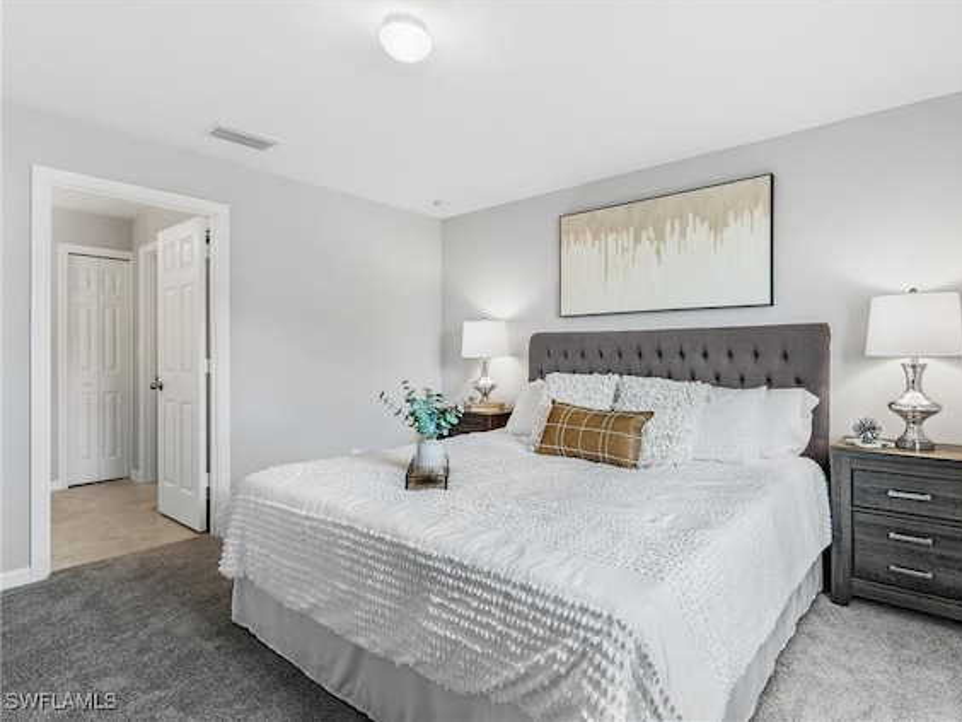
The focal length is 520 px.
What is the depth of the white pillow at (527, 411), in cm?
353.9
